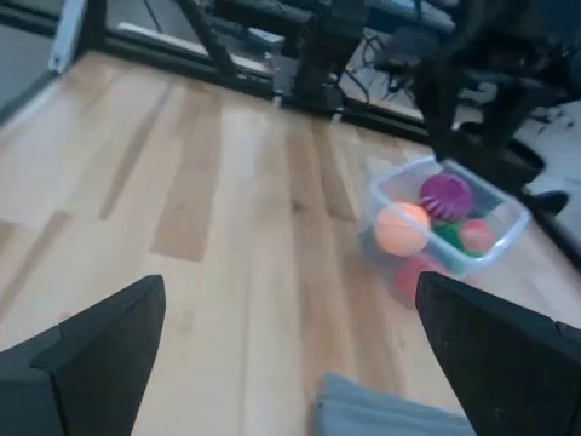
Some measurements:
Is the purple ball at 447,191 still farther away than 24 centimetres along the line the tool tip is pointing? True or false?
True.
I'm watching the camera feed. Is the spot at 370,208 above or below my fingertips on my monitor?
Above.
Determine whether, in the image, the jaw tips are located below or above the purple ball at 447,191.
Below.
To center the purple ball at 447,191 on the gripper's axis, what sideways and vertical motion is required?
19.6 centimetres right; 6.5 centimetres down.
